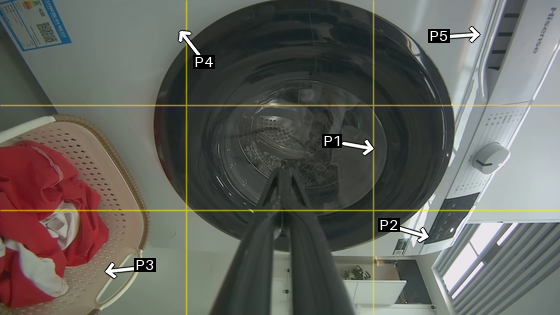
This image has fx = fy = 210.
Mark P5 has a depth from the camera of 25.1 cm.
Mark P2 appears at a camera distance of 49.4 cm.
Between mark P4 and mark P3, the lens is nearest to mark P4.
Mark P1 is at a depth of 36.6 cm.
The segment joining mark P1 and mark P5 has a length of 19.8 cm.
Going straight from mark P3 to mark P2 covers 68.2 cm.
